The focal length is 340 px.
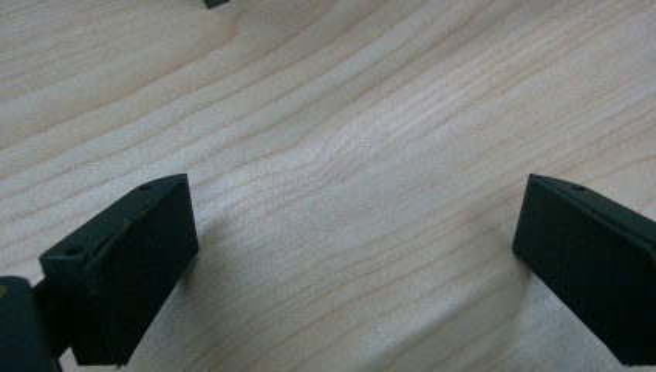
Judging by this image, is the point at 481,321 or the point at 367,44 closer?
the point at 481,321

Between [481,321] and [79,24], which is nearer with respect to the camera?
[481,321]

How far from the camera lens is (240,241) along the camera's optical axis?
7.1 cm

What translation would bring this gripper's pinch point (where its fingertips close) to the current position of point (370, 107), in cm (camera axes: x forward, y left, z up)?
(-3.0, -0.1, 2.7)

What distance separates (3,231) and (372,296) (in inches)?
3.05

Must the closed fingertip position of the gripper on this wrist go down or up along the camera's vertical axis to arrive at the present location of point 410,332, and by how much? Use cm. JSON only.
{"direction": "down", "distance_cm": 2.1}

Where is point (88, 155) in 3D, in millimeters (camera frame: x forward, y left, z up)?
(77, 55, 7)

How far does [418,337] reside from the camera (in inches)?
2.56

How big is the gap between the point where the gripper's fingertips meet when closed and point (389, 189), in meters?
0.04

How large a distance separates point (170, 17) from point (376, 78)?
60 millimetres

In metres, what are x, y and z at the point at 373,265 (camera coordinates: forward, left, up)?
(0.070, -0.009, -0.016)

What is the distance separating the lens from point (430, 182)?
77 millimetres

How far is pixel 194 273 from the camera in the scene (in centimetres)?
6.6

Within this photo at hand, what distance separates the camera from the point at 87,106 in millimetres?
82

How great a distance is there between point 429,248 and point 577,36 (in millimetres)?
78

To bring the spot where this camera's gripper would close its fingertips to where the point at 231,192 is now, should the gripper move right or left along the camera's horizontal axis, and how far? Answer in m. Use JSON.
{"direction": "left", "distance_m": 0.031}

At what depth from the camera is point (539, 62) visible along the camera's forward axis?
0.296 ft

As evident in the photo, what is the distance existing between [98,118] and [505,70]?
0.342ft

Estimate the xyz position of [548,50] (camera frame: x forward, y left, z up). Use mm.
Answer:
(92, -61, 38)

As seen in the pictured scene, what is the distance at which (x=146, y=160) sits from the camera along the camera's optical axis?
0.08 m

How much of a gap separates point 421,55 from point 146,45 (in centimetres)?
7.4

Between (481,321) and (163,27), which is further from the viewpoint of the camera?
(163,27)

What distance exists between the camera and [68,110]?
0.08m

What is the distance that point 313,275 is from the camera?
0.07m
